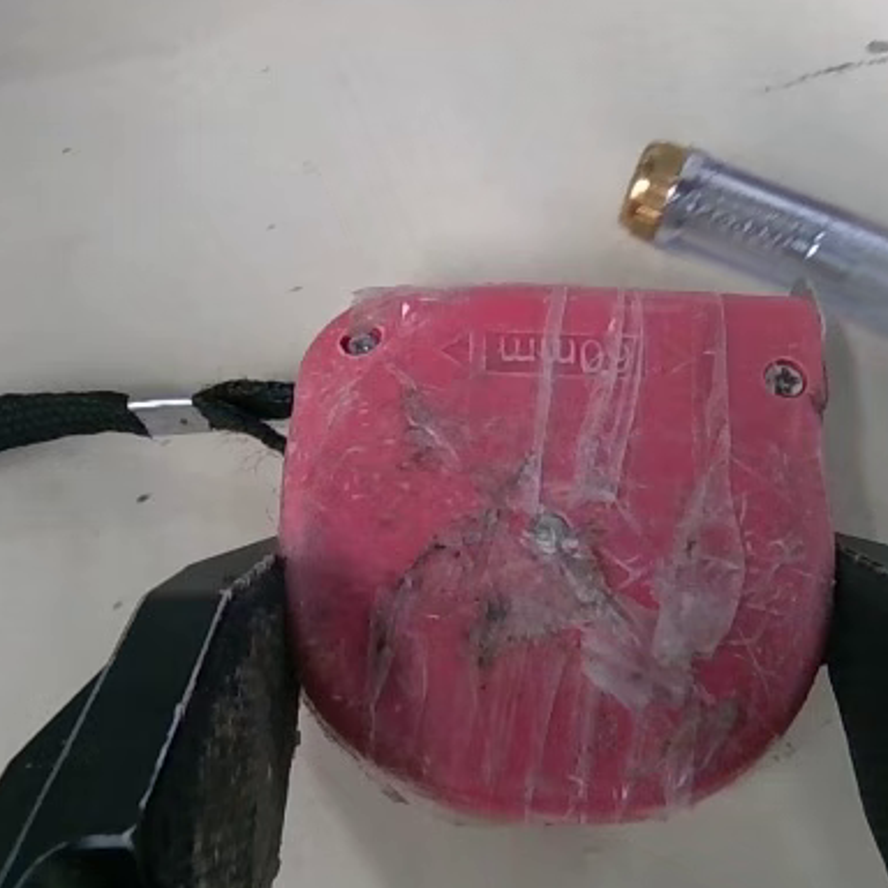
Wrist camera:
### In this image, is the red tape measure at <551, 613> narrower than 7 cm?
yes

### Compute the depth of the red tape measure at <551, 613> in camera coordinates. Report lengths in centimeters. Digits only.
8.6

